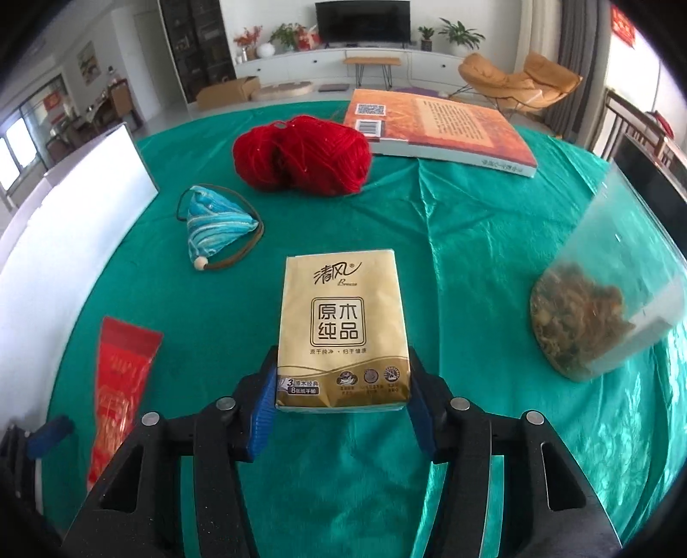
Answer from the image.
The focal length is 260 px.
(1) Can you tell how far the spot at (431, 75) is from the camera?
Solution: 1763 millimeters
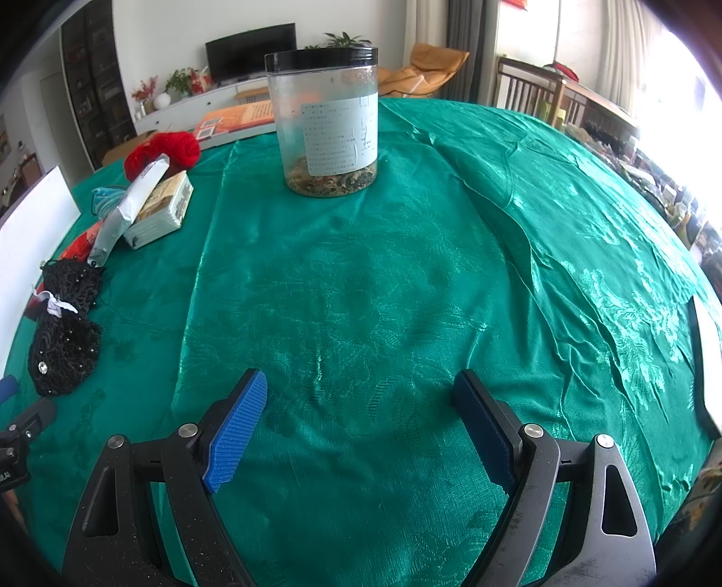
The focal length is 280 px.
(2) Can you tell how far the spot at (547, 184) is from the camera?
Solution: 241 millimeters
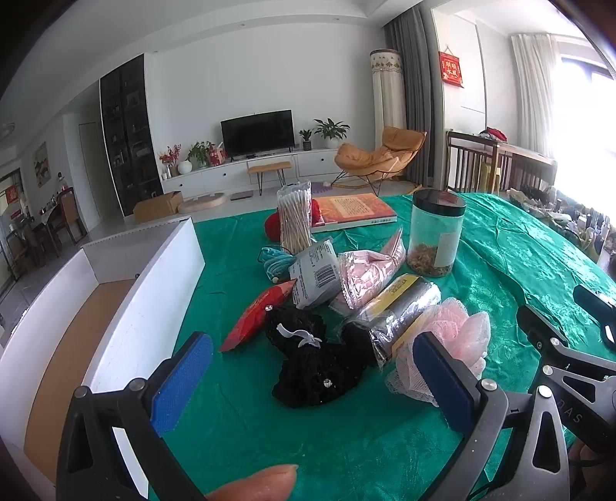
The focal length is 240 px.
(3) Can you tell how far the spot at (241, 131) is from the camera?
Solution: 2492 millimeters
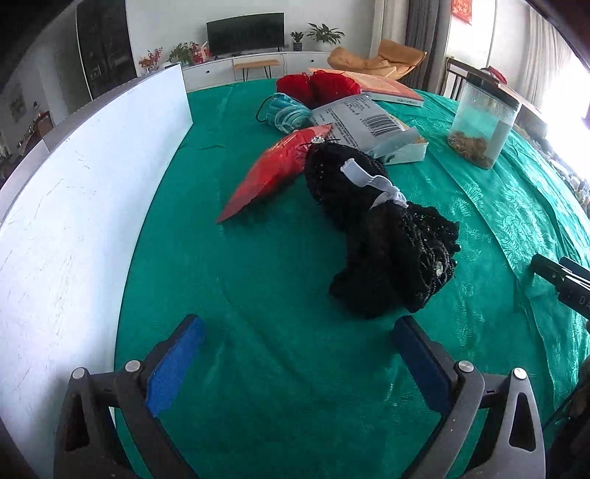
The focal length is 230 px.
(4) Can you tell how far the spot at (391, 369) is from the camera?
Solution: 98 millimeters
